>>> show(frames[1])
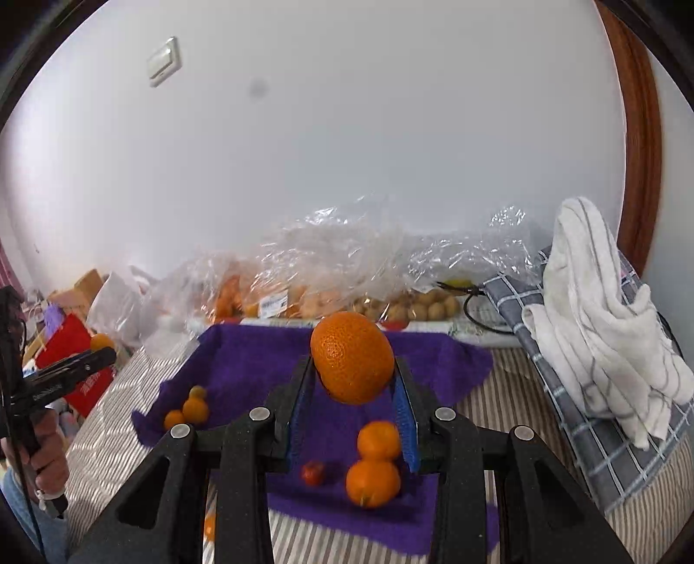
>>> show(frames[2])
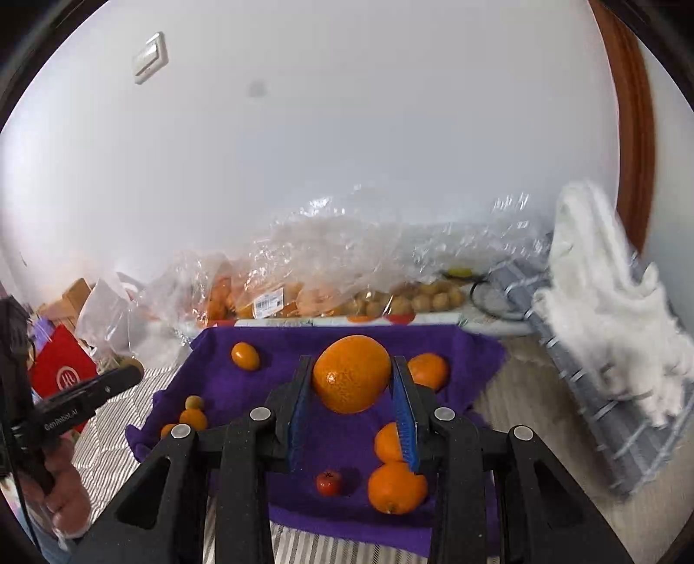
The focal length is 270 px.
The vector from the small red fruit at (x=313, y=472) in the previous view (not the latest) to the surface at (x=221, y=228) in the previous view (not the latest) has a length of 44.3 centimeters.
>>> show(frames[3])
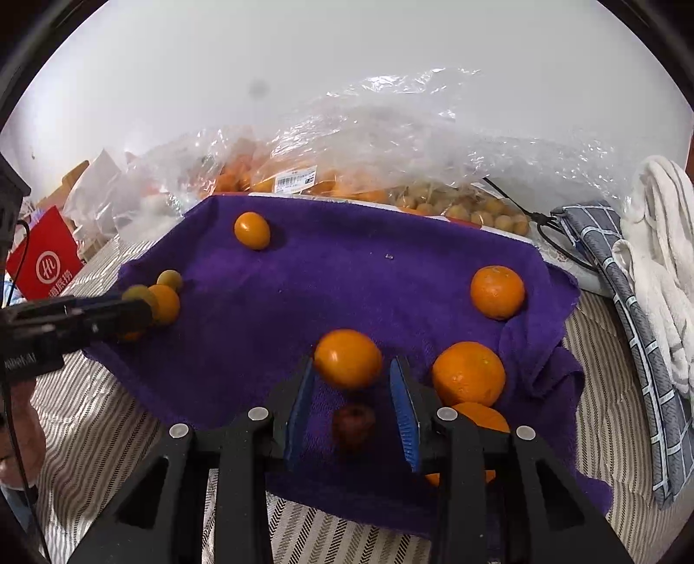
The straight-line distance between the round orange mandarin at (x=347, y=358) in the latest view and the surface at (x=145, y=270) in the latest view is 20.3 centimeters.
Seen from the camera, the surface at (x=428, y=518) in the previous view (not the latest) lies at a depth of 13.8 centimeters.
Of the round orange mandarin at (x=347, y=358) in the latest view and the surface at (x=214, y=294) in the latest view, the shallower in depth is the round orange mandarin at (x=347, y=358) in the latest view.
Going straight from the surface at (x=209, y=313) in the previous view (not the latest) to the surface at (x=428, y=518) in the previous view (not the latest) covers 38.5 centimeters.
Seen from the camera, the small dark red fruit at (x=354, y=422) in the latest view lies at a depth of 11.0 centimeters.
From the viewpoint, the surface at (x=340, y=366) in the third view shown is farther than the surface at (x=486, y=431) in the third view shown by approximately 4.0 centimeters.
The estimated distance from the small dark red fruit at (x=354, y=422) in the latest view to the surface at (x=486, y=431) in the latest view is 5.9 centimeters.
